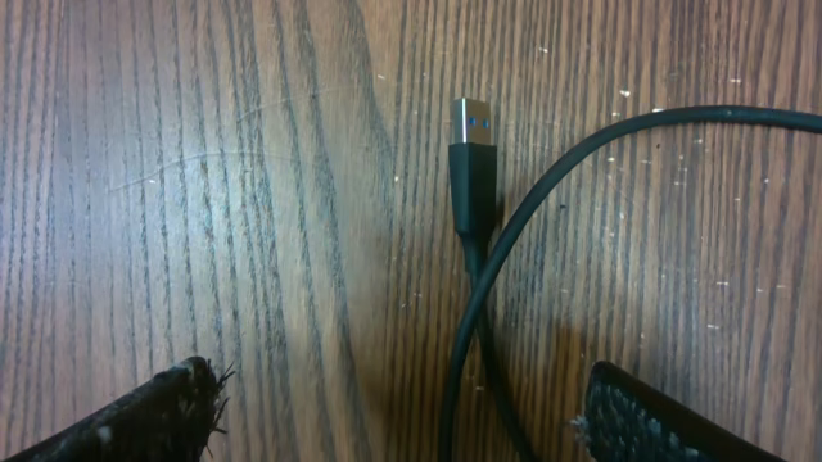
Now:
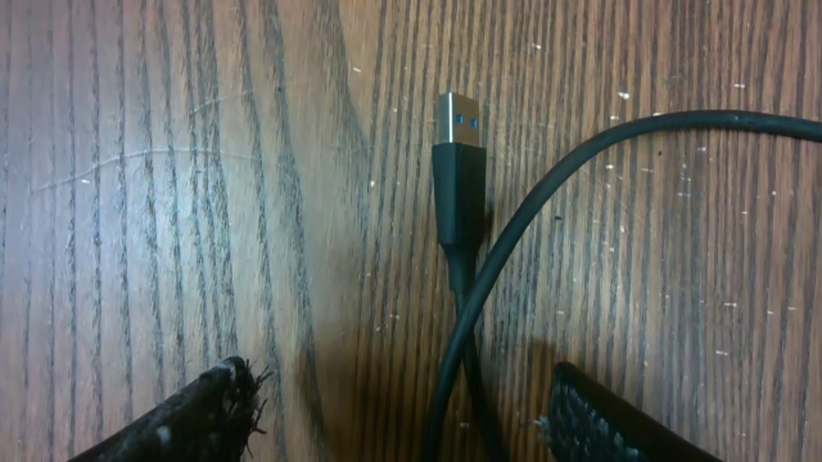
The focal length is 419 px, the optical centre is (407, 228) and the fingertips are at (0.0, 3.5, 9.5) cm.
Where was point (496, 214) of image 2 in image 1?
[507, 204]
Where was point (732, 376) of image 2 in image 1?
[722, 347]
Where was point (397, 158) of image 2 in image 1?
[418, 155]
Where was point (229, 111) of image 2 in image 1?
[270, 117]
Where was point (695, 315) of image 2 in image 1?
[689, 292]
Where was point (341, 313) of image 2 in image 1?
[371, 292]
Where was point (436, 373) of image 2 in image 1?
[453, 344]
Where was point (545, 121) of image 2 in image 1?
[551, 118]
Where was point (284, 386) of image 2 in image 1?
[324, 354]
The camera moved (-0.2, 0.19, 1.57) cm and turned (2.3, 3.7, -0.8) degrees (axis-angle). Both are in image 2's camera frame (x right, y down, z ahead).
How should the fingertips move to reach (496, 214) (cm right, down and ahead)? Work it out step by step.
Same point in image 1: (507, 204)
Lens distortion: small
Without the rotation = (507, 204) rotated by (-2.3, -3.7, 0.8) degrees = (479, 222)
Disparity in x = 479 − 496 = -17 px
Pixels from centre = 479 − 407 = 72 px
Depth = (focal length × move right − pixels from centre × move ahead) ÷ disparity = (419 × (-0.2) − 72 × 1.57) ÷ (-17) = (-83.8 − 113.04) ÷ (-17) = -196.84 ÷ (-17) = 11.6 cm
Right of the camera = (x − centre x) × depth ÷ focal length = (496 − 407) × 11.6 ÷ 419 = 2.5 cm
Down from the camera = (y − centre y) × depth ÷ focal length = (214 − 228) × 11.6 ÷ 419 = -0.4 cm
From the fingertips = (right, down, depth) − fingertips = (2.5, -0.4, 11.6) − (0.0, 3.5, 9.5) = (2.5, -3.9, 2.1) cm
Between the fingers? no
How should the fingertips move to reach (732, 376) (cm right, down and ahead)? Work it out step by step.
Same point in image 1: (722, 347)
Lens distortion: small
Without the rotation = (722, 347) rotated by (-2.3, -3.7, 0.8) degrees = (683, 364)
Disparity in x = 683 − 732 = -49 px
Pixels from centre = 683 − 407 = 276 px
Depth = (focal length × move right − pixels from centre × move ahead) ÷ disparity = (419 × (-0.2) − 276 × 1.57) ÷ (-49) = (-83.8 − 433.32) ÷ (-49) = -517.12 ÷ (-49) = 10.6 cm
Right of the camera ≈ 8.4 cm
Down from the camera ≈ 3.8 cm
From the fingertips = (right, down, depth) − fingertips = (8.4, 3.8, 10.6) − (0.0, 3.5, 9.5) = (8.4, 0.3, 1.1) cm
Between the fingers? no
